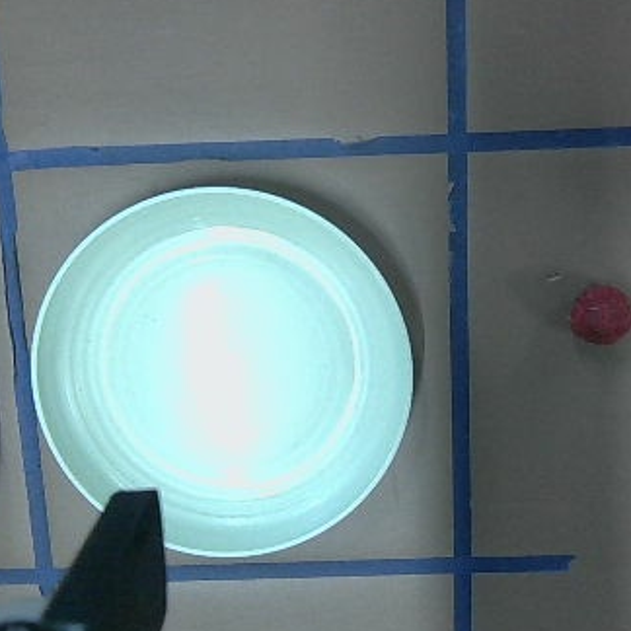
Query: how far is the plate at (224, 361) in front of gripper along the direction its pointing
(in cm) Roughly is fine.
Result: 32 cm
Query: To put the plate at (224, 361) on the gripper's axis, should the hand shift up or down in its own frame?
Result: down
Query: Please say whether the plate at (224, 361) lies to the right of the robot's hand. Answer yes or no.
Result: no
